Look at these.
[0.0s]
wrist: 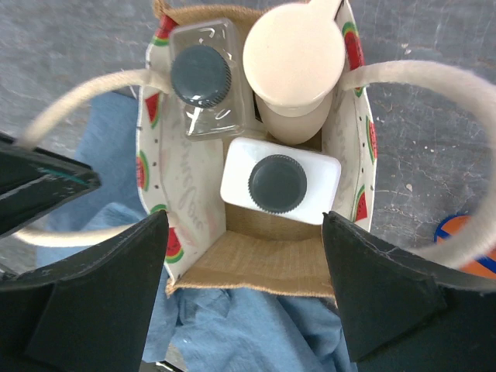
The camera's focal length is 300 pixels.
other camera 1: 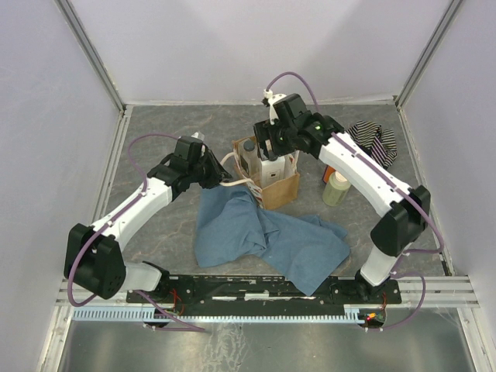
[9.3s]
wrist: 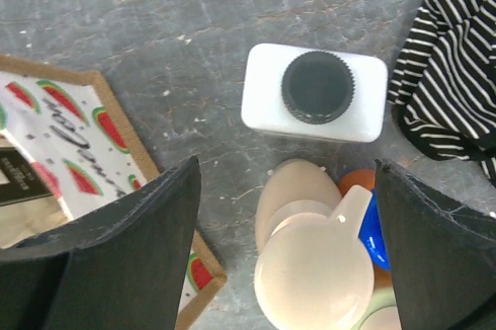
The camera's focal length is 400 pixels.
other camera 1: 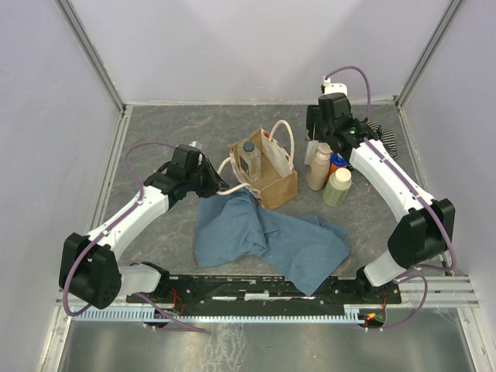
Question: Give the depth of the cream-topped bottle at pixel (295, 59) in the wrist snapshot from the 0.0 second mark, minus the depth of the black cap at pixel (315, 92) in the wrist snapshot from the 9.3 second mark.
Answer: -1.9 inches

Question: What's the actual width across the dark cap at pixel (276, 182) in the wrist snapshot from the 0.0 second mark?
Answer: 1.3 inches

